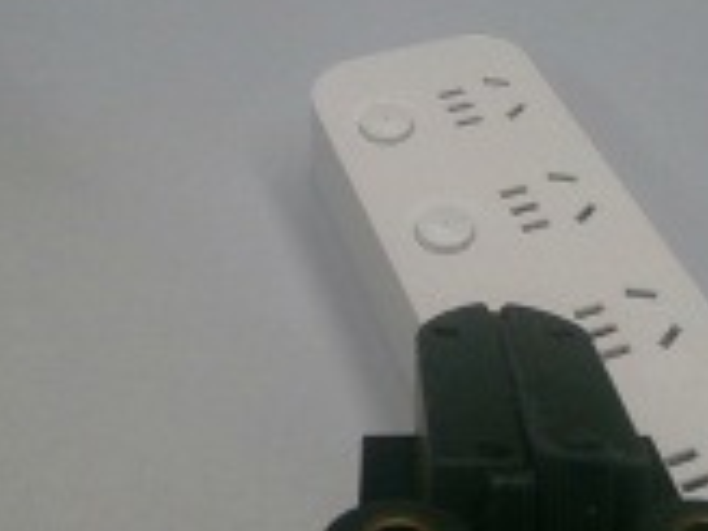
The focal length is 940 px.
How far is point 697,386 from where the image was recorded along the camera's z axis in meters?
0.20

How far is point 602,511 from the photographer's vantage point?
7.0 centimetres

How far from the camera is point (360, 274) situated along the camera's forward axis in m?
0.26

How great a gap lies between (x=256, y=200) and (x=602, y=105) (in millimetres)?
121

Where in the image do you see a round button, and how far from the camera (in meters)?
(451, 230), 0.234 meters

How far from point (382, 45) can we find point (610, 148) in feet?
0.30

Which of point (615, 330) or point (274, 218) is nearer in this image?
point (615, 330)

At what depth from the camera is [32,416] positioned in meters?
0.24

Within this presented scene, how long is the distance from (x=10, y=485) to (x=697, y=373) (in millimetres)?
164

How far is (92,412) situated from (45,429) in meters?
0.01

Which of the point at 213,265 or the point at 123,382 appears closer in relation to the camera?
the point at 123,382

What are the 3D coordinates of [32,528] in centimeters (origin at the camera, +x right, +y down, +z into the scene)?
(-7.5, 6.2, 22.0)

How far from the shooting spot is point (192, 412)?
24.0 centimetres

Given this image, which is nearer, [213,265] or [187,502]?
[187,502]

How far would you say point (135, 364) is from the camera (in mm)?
251

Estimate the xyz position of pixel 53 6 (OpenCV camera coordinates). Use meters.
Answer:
(-0.110, -0.095, 0.356)

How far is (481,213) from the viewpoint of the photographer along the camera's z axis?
0.790 ft

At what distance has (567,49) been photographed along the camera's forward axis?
336mm
